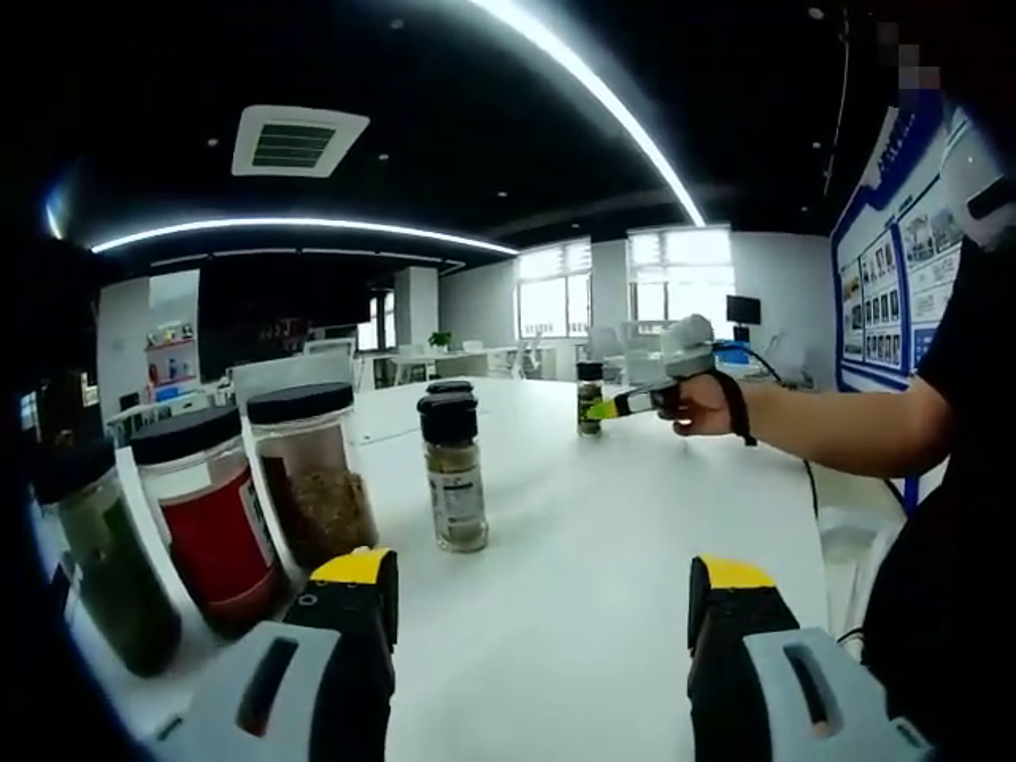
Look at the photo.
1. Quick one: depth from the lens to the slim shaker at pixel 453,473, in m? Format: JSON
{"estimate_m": 0.204}
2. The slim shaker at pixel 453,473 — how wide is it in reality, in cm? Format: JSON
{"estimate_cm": 3.4}
